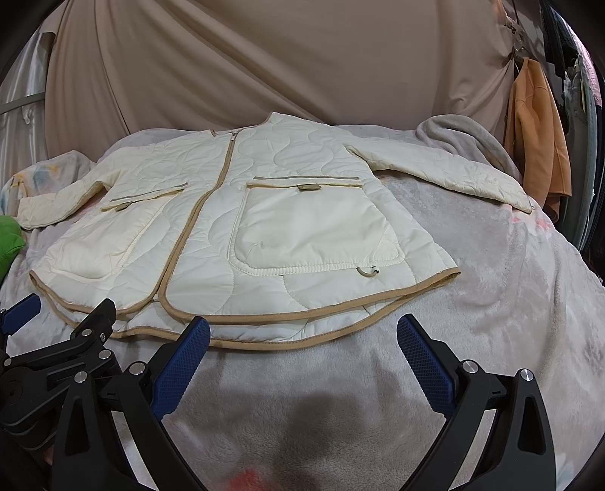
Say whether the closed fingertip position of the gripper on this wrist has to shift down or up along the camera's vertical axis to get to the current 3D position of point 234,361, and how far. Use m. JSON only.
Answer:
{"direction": "down", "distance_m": 0.031}

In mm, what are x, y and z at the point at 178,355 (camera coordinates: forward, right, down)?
(75, -48, 39)

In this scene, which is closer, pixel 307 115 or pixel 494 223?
pixel 494 223

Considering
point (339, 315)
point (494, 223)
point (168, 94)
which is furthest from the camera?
point (168, 94)

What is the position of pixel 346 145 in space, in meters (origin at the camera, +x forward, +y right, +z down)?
(0.355, 0.073, -0.183)

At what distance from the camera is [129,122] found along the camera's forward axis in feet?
1.642

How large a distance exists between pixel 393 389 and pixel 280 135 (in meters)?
0.440

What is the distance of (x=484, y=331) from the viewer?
139 mm

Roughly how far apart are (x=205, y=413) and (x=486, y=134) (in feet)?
2.674

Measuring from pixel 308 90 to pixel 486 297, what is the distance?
2.056 feet

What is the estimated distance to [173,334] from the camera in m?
0.133

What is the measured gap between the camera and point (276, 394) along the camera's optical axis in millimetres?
116

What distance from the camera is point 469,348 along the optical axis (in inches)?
5.13

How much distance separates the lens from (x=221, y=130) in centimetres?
59.0

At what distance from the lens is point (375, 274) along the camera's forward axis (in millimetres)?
163

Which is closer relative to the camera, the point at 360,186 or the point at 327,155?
the point at 360,186

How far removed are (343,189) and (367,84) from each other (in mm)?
509

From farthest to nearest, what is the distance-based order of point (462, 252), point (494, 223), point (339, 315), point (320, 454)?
point (494, 223), point (462, 252), point (339, 315), point (320, 454)

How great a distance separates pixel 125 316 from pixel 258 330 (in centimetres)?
11.3

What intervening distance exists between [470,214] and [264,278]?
331 millimetres

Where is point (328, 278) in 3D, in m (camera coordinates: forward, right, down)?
(0.163, 0.018, 0.017)

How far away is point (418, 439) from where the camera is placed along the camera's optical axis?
0.284 feet

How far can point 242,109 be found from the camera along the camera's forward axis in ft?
1.802

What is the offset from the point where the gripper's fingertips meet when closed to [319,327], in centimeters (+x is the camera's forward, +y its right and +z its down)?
(1.3, 0.9, 0.9)

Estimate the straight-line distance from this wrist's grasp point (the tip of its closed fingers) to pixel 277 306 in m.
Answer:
0.025

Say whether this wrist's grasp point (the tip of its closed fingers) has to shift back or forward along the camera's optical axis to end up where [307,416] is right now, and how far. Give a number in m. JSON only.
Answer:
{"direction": "back", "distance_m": 0.024}

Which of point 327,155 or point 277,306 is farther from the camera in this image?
point 327,155
